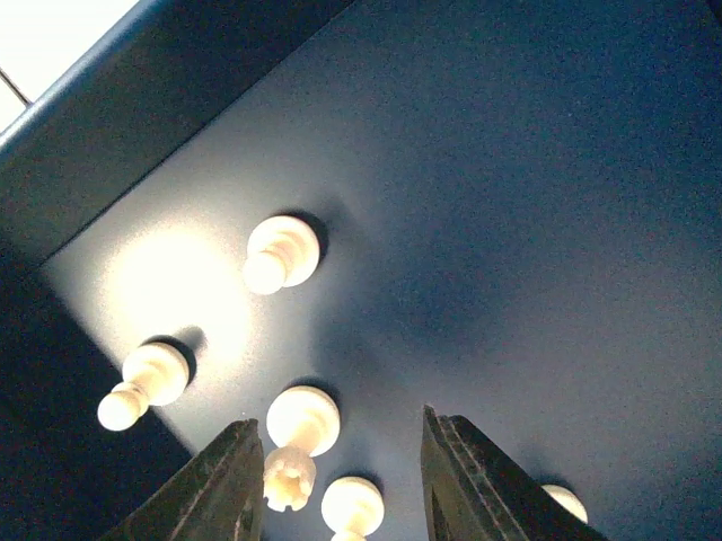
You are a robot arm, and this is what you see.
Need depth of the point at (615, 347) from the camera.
about 4.5 inches

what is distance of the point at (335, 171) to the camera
about 4.2 inches

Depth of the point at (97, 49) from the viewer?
about 2.0 inches

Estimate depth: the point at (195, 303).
about 4.6 inches

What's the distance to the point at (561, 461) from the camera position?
about 4.8 inches

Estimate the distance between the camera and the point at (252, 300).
about 4.6 inches

